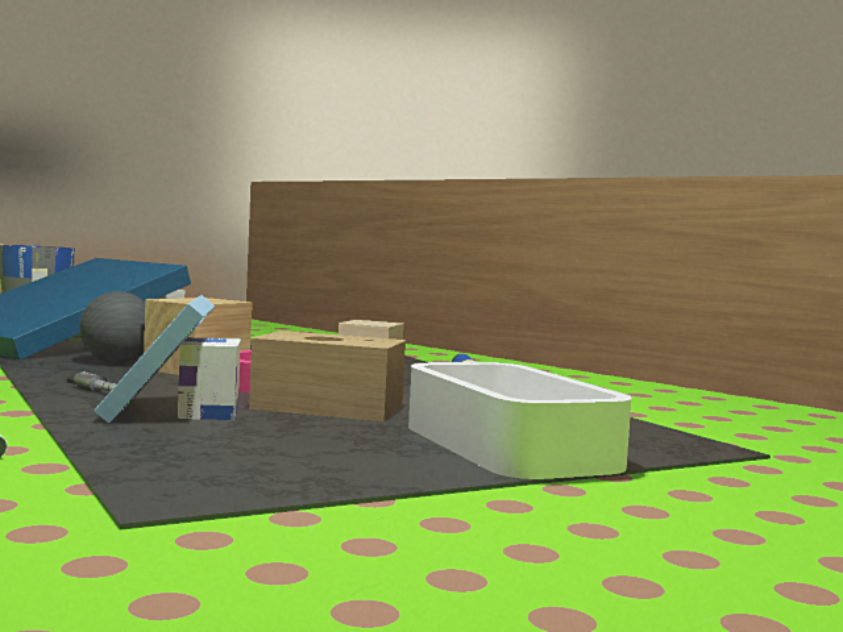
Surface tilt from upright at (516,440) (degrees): 0
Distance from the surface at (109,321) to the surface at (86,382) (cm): 13
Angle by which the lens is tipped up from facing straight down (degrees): 85
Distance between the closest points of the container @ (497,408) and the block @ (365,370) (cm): 2
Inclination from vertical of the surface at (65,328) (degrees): 0
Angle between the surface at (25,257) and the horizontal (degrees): 88
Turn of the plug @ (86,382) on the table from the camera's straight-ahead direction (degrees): 50
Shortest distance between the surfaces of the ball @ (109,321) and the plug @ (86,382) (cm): 10
